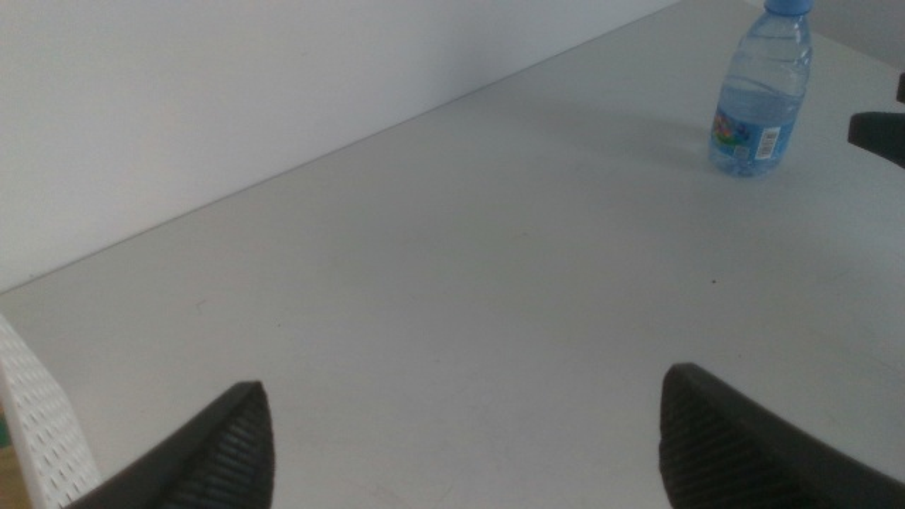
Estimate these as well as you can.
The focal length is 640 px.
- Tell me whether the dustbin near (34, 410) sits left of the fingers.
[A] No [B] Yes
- B
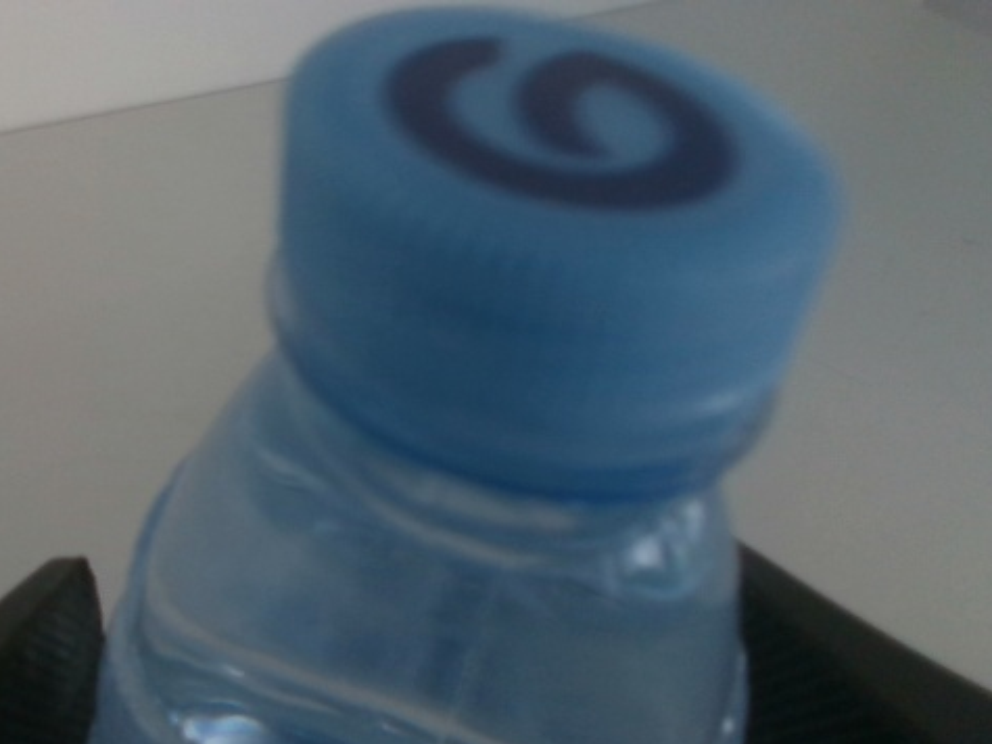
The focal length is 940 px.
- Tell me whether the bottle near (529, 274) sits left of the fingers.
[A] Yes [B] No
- B
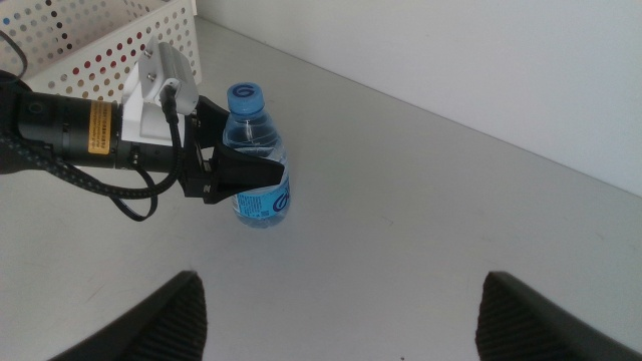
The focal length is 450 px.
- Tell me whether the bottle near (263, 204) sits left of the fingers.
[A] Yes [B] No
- A
